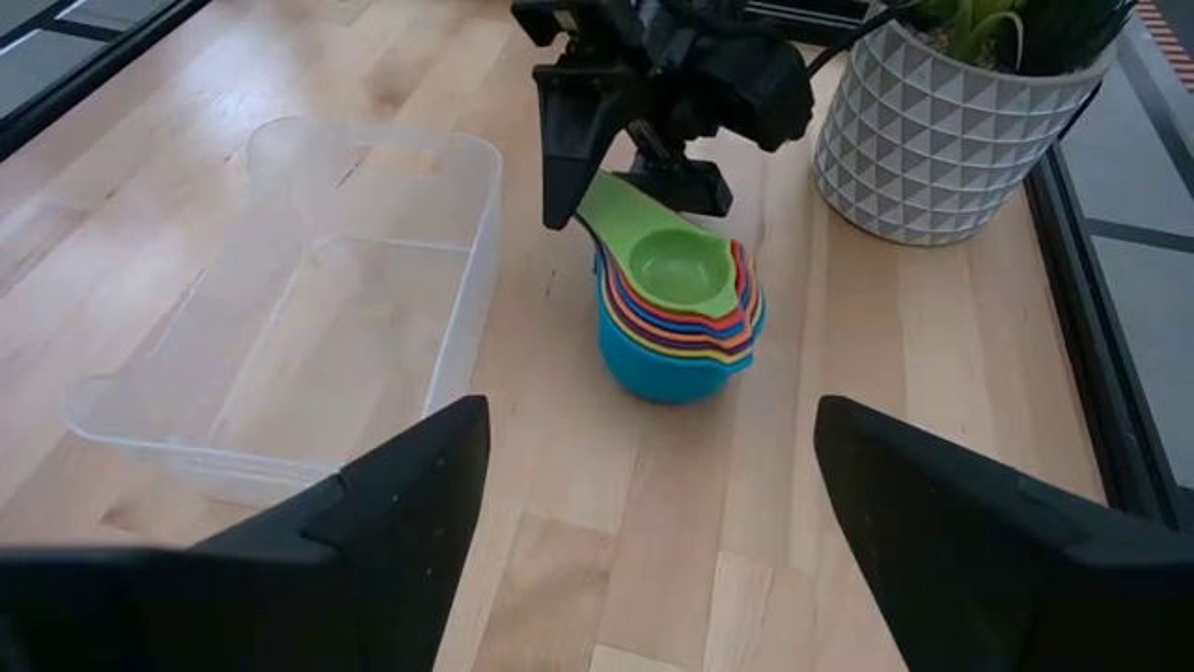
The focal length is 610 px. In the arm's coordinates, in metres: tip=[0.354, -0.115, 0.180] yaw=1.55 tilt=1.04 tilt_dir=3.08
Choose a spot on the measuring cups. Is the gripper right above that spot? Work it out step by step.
Measuring cups: at (678, 310)
Going straight down, the gripper lands at: (590, 649)
Gap right in the image ~ 0.036 m
Gap up in the image ~ 0.133 m
Image right, in the arm's axes = (cos(yaw), sin(yaw)) = (cos(1.55), sin(1.55)) = (0.021, 1.000)
Image up, in the arm's axes = (-sin(yaw), cos(yaw)) = (-1.000, 0.021)
Move = gap right * image right + gap up * image up = 0.036 * (0.021, 1.000) + 0.133 * (-1.000, 0.021) = (-0.132, 0.039) m
Target = tip + move = (0.354, -0.115) + (-0.132, 0.039) = (0.222, -0.076) m
Length of the move = sqrt((-0.132)**2 + 0.039**2) = 0.138 m
Lined up (within 0.02 m)? 0.138 >= 0.02, so no
